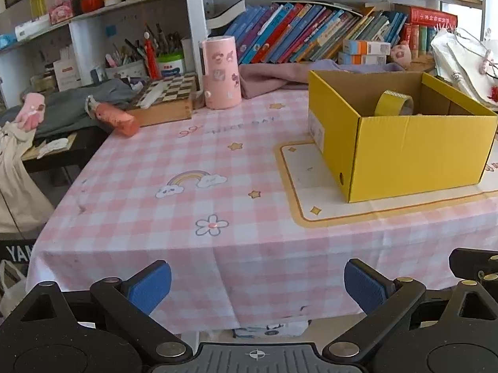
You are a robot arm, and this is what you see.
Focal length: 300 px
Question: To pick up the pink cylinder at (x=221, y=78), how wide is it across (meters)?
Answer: About 0.075 m

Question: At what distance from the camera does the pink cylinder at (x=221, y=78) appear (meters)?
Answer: About 0.608 m

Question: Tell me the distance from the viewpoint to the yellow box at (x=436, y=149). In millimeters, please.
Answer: About 322 mm

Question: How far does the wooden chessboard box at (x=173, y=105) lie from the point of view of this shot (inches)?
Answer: About 23.5 in

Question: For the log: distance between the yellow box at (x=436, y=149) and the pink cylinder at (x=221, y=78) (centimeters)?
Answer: About 46.1 cm

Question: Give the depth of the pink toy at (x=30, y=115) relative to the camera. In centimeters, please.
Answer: About 61.8 cm

